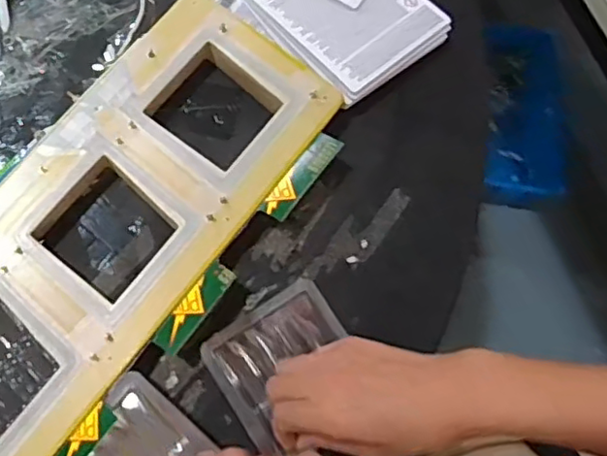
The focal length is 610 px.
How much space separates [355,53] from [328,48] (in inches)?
0.91

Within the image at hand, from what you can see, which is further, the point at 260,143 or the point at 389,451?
the point at 260,143

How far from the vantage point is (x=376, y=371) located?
447 millimetres

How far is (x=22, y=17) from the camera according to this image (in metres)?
0.515

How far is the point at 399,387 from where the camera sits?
437 mm

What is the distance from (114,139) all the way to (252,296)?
0.169 m

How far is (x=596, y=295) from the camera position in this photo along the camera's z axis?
4.680 feet

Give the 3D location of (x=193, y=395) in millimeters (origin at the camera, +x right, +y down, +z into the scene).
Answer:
(-90, 128, 501)

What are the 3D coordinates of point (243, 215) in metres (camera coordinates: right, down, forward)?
(-0.049, -0.010, 0.492)

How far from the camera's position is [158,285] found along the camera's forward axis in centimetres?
47.0

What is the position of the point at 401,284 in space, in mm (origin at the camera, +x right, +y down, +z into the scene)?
(71, 41, 546)

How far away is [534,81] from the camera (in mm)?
1428

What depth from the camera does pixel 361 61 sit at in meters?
0.539

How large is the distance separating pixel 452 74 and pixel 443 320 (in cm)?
21.2

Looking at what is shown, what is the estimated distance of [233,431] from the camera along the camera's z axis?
49.9cm

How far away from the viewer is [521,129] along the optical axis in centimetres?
145.1

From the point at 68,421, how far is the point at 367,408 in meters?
0.204

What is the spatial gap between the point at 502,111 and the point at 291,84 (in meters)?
1.045

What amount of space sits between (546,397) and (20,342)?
1.125 feet
